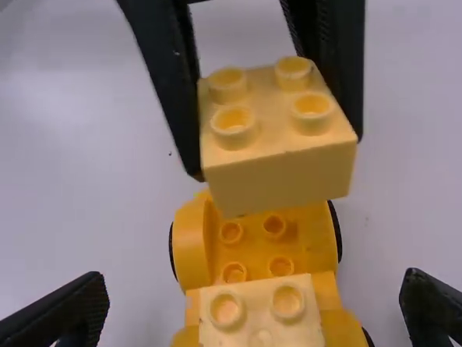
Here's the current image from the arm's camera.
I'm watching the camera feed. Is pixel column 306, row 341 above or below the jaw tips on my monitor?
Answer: Below
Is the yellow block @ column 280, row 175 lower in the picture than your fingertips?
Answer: No
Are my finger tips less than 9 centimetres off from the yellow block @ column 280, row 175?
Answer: Yes
